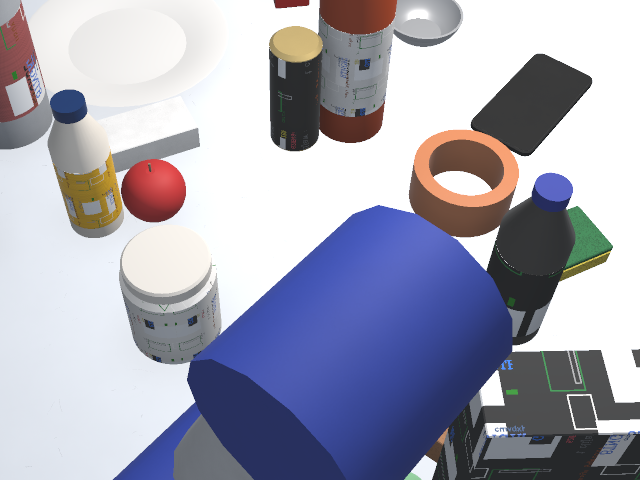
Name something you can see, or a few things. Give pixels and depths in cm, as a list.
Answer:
- bottle [533,253]: 73.2 cm
- box [150,133]: 94.7 cm

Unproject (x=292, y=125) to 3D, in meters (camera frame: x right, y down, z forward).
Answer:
(-0.029, -0.120, 0.943)

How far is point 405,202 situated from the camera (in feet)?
3.083

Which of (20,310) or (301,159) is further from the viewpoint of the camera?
(301,159)

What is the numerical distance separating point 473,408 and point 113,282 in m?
0.455

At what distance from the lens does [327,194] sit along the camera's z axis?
94.3 centimetres

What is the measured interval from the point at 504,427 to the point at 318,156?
0.535 metres

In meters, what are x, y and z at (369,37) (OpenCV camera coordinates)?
(0.048, -0.197, 0.876)

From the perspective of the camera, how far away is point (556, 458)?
0.509m

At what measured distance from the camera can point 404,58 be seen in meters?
1.079

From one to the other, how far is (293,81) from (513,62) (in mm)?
323

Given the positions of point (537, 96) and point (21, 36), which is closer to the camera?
point (21, 36)

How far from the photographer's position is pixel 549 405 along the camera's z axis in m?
0.496

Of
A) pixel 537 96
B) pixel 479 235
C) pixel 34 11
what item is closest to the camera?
pixel 479 235

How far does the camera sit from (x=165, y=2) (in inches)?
43.91

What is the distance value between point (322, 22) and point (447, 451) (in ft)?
1.527

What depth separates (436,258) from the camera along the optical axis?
1.269ft

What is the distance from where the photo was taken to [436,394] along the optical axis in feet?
1.226
